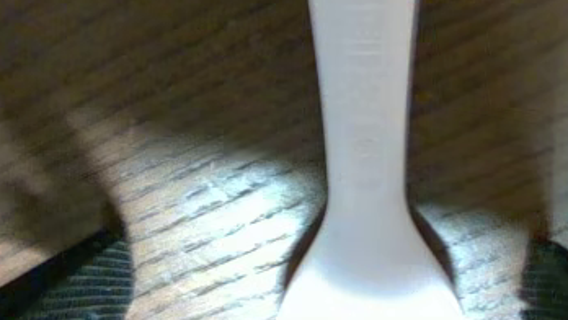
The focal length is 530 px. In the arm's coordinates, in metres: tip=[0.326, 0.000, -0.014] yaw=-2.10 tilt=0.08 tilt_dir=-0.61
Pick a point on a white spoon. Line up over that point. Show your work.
White spoon: pixel (369, 319)
Spot straight below the gripper: (322, 280)
Gap right in the picture: about 0.008 m
Gap up in the picture: about -0.006 m
Picture right, in the arm's axes = (cos(yaw), sin(yaw)) = (cos(-2.10), sin(-2.10)) = (-0.505, -0.863)
Picture up, in the arm's axes = (-sin(yaw), cos(yaw)) = (0.863, -0.505)
Move = gap right * picture right + gap up * picture up = 0.008 * (-0.505, -0.863) + (-0.006) * (0.863, -0.505) = (-0.009, -0.004) m
New position = tip + move = (0.326, 0.000) + (-0.009, -0.004) = (0.317, -0.004) m
Distance to move = sqrt((-0.009)^2 + (-0.004)^2) = 0.010 m
Lined up already (within 0.02 m)? 0.010 < 0.02, so yes
